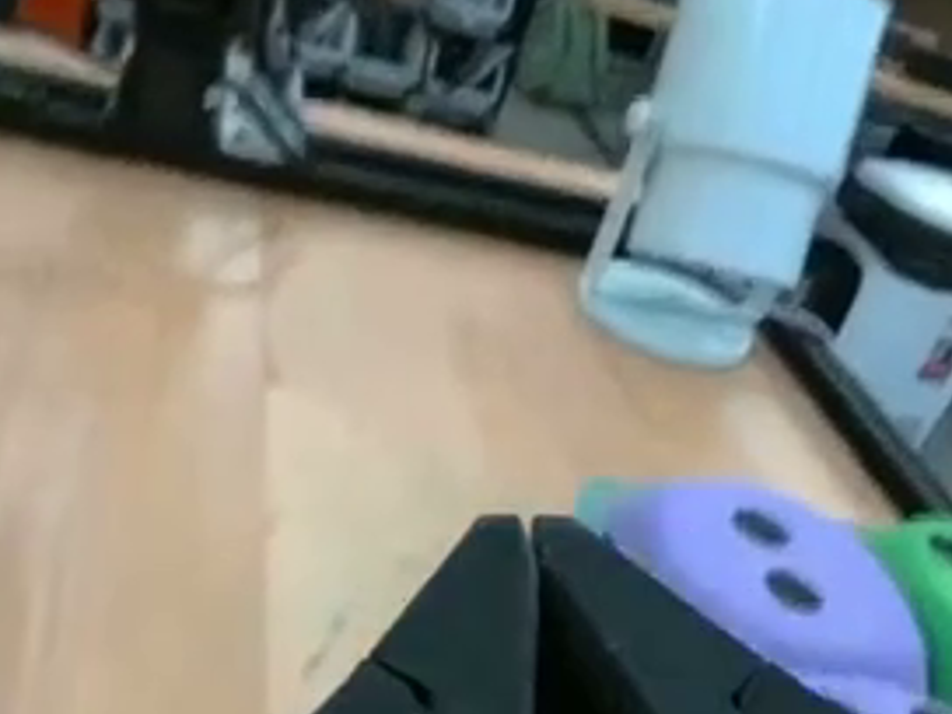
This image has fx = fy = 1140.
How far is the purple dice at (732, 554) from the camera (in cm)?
29.4
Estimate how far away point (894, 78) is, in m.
2.272
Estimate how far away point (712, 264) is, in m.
0.581
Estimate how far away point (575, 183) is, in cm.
77.8
